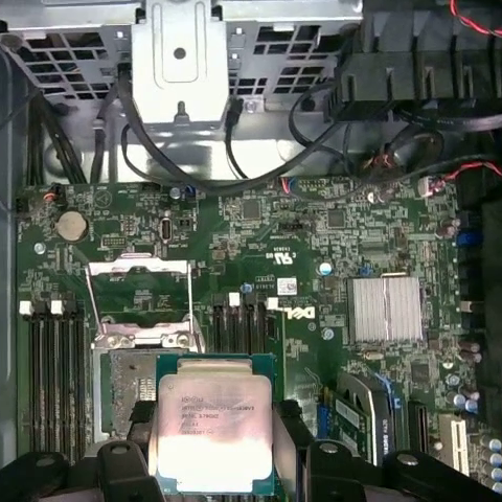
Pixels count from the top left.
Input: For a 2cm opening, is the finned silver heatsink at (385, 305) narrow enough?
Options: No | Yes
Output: No
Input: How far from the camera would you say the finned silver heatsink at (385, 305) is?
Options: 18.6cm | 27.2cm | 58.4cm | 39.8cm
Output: 27.2cm
